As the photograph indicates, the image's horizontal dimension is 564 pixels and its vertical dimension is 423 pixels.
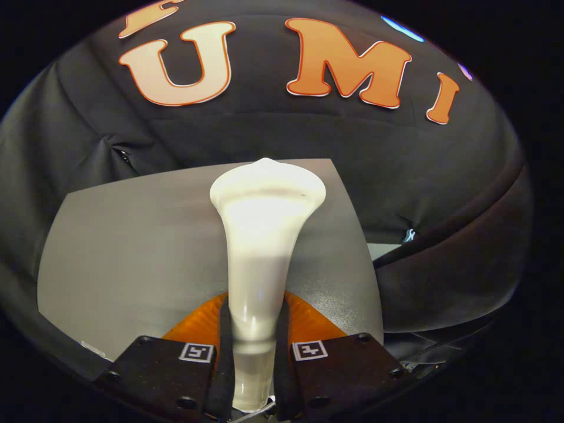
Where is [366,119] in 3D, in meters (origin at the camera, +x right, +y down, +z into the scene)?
(0.265, -0.310, 0.457)

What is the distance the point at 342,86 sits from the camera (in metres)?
0.374

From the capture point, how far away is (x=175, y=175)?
8.39 inches

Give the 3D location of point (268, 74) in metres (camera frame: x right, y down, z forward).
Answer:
(-0.017, -0.417, 0.371)

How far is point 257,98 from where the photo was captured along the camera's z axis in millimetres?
443

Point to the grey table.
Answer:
(132,252)

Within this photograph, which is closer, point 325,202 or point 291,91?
point 325,202

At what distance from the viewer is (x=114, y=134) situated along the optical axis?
1.571 ft

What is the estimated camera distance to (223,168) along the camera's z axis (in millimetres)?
220

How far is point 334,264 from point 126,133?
0.878 metres

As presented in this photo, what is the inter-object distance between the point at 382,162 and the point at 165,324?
2.380 feet

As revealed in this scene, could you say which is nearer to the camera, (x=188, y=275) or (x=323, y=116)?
(x=188, y=275)

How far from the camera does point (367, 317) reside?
0.131 metres

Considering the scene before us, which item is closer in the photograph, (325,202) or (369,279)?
(369,279)

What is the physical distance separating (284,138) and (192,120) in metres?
0.318

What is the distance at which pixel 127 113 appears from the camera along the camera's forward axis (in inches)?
17.23

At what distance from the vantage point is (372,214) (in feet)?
2.695

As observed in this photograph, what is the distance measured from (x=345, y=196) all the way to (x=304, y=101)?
1.313 feet
